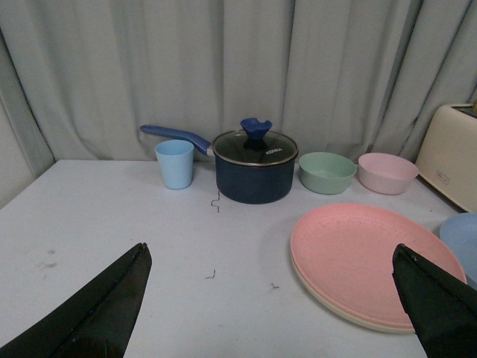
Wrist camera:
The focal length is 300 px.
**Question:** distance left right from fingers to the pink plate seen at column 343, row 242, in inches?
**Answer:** right: 6.2

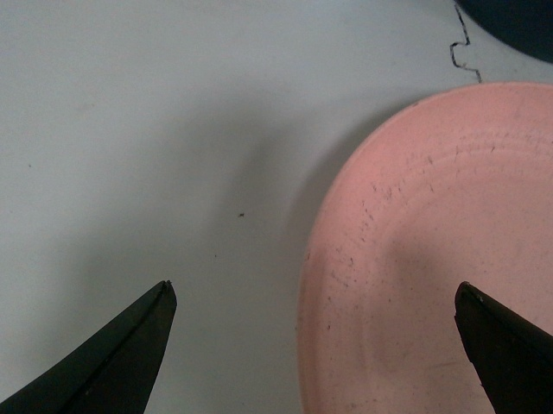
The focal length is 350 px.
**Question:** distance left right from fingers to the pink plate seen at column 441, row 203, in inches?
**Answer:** right: 2.7

